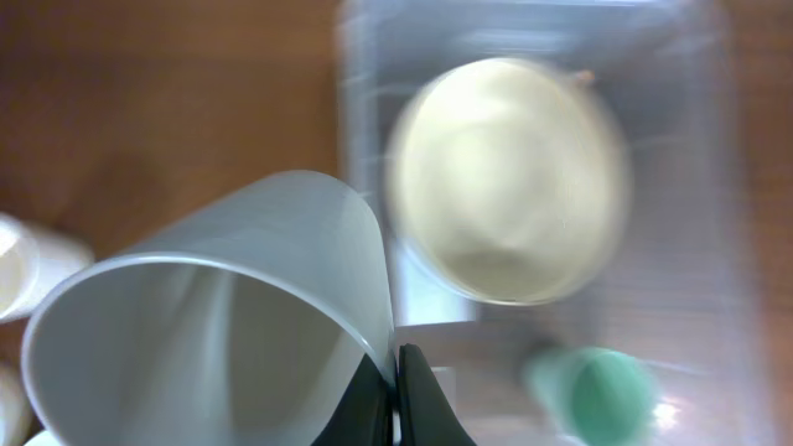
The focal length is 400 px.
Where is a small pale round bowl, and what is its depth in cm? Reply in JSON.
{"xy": [508, 174], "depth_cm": 38.5}
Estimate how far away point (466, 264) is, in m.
0.355
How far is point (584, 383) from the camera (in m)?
0.322
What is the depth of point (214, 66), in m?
0.393
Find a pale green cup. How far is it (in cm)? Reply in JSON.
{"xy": [590, 384], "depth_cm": 32.0}
